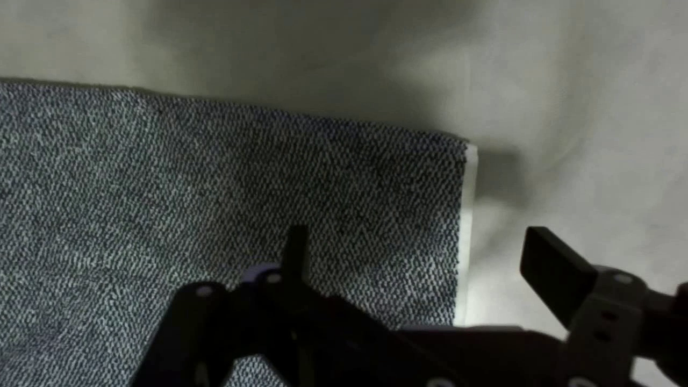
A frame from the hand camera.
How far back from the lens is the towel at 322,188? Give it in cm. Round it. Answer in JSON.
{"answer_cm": 22}
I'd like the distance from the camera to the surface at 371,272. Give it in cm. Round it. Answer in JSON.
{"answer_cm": 23}
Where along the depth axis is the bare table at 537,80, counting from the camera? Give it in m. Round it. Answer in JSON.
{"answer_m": 0.22}
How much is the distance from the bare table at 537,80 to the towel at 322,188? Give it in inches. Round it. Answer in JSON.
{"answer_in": 5}
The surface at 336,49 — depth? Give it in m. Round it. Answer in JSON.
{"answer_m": 0.23}
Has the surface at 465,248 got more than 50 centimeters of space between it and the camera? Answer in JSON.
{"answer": false}
